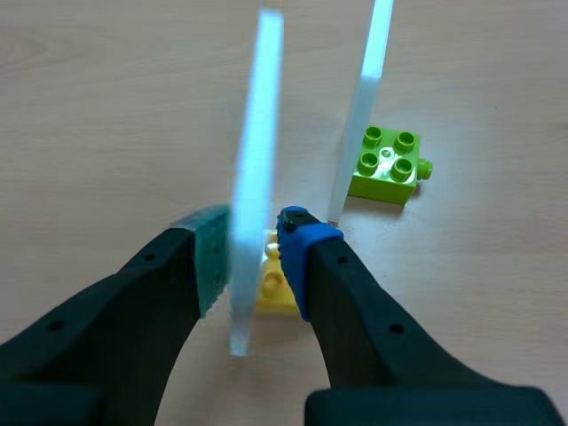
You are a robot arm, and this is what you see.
Q1. How far is point (451, 104) from where the picture was taken in m? Answer in JSON.
A1. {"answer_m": 0.213}

Q2. Range to point (90, 76) in m? Answer in JSON.
A2. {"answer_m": 0.239}

Q3. Where along the depth axis is point (301, 144), counting from the camera in m? Answer in JSON.
A3. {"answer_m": 0.206}

